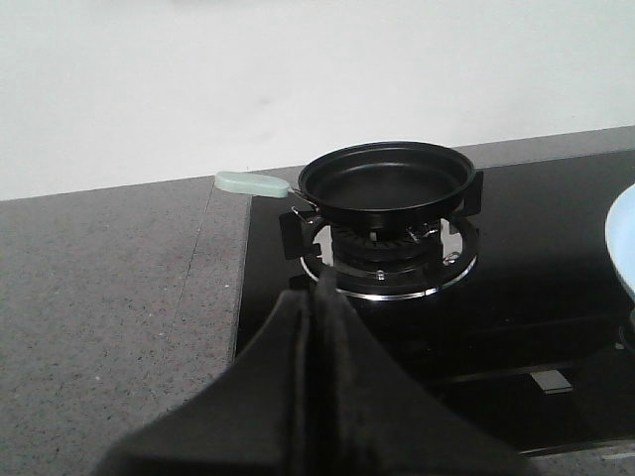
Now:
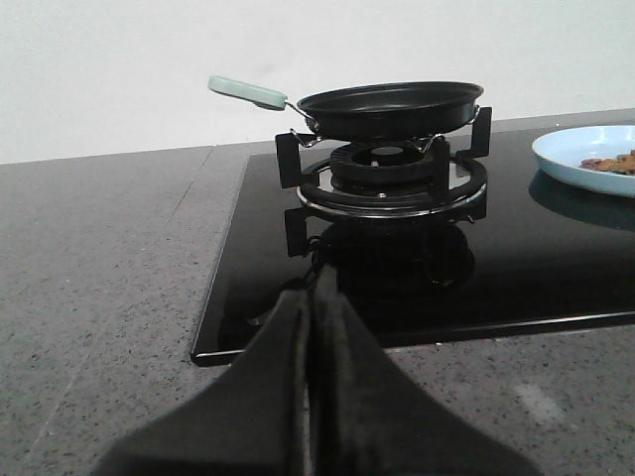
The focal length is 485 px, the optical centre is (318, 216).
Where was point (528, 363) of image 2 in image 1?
out of view
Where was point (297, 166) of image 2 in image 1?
[299, 241]
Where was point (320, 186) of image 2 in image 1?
[322, 256]
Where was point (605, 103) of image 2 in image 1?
[598, 122]
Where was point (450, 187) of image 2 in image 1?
[443, 263]
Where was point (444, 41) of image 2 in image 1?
[439, 70]
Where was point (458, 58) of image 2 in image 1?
[453, 85]
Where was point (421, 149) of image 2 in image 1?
[416, 235]
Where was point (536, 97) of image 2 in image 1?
[529, 119]
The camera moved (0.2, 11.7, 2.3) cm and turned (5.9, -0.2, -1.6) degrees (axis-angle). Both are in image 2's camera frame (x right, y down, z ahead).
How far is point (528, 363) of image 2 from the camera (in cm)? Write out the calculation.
Same point in image 1: out of view, so can't triangulate
Depth by eye ≈ 23.3 cm
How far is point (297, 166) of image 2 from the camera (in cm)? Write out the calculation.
Same point in image 1: (299, 241)
Lens distortion: small
Corrected for the turn = (299, 241) rotated by (-5.9, 0.2, 1.6) degrees = (299, 291)
Parallax in y = 291 − 166 = 125 px
Pixels from centre = 291 − 216 = 75 px
Depth = (focal length × move down − pixels from centre × move ahead) ÷ parallax = (485 × 11.7 − 75 × 2.3) ÷ 125 = (5674.5 − 172.5) ÷ 125 = 5502 ÷ 125 = 44.0 cm
